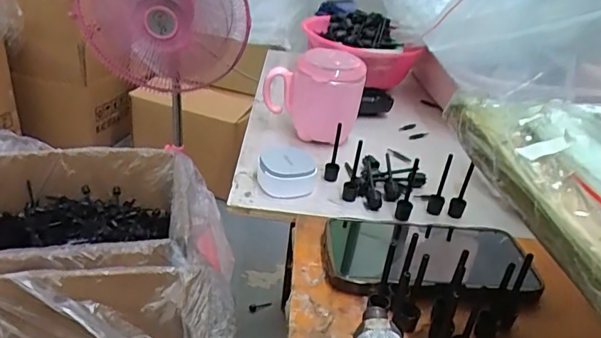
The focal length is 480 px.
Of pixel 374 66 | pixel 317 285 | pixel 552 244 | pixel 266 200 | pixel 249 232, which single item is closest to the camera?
pixel 552 244

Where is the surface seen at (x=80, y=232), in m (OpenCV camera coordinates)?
(-0.422, 0.122, 0.928)

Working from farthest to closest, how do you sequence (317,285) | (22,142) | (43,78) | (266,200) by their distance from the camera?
1. (43,78)
2. (22,142)
3. (266,200)
4. (317,285)

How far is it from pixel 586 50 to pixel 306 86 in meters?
0.414

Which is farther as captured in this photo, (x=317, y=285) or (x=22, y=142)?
(x=22, y=142)

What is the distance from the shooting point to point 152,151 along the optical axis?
40.41 inches

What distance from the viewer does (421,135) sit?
0.617 m

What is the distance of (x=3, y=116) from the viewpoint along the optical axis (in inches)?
65.80

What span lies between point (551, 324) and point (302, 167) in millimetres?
238

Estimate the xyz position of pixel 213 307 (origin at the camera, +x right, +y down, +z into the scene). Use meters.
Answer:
(-0.119, 0.190, 0.666)

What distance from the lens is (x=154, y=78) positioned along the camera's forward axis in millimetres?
1024

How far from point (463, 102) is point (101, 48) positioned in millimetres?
904

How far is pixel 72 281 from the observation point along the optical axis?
70.3 cm

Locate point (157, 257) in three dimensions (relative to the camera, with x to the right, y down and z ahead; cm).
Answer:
(-23.0, 14.1, 78.0)

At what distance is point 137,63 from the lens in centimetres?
101.0

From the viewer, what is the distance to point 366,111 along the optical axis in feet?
2.191

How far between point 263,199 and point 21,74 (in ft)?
4.965

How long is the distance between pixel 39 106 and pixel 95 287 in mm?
1165

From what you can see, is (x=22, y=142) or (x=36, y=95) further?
(x=36, y=95)

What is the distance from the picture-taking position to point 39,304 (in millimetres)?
706

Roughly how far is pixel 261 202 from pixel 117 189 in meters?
0.703

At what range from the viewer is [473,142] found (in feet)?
0.980

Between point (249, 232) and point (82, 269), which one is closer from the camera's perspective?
point (82, 269)
